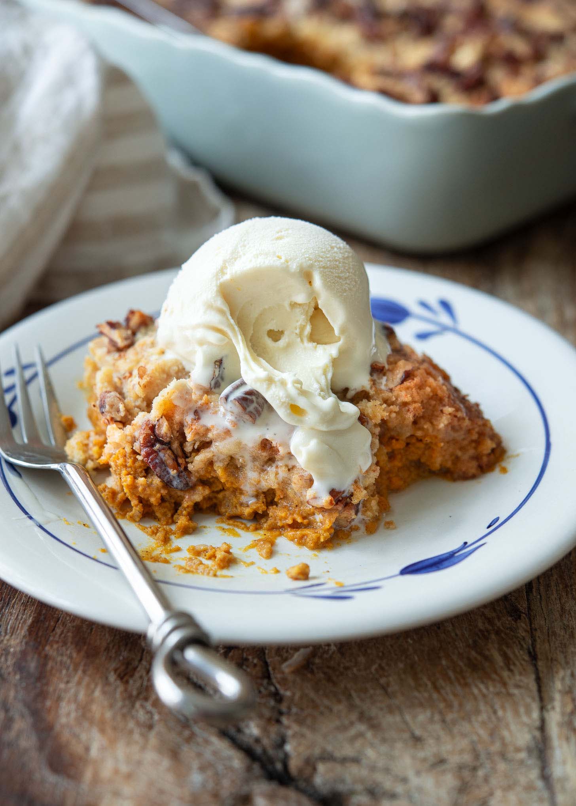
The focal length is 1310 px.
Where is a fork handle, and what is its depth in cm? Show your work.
Location: (167, 624)
Endpoints: (65, 464), (228, 720)
Apparent size = √((228 - 65)² + (720 - 464)²) = 303 px
Real size ≈ 6.7 cm
Distance = focal length · real size / apparent size = 1310 · 6.7 / 303 = 29.0 cm
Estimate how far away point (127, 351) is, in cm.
38.2
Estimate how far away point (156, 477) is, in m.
0.353
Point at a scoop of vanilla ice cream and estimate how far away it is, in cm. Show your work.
Location: (281, 333)
Endpoints: (221, 232), (366, 467)
Apparent size = √((366 - 221)² + (467 - 232)²) = 276 px
Real size ≈ 7.5 cm
Distance = focal length · real size / apparent size = 1310 · 7.5 / 276 = 35.6 cm
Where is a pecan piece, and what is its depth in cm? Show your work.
Location: (163, 458)
Endpoints: (140, 426), (186, 489)
Apparent size = √((186 - 140)² + (489 - 426)²) = 78 px
Real size ≈ 2.1 cm
Distance = focal length · real size / apparent size = 1310 · 2.1 / 78 = 35.3 cm
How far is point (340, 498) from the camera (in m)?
0.345
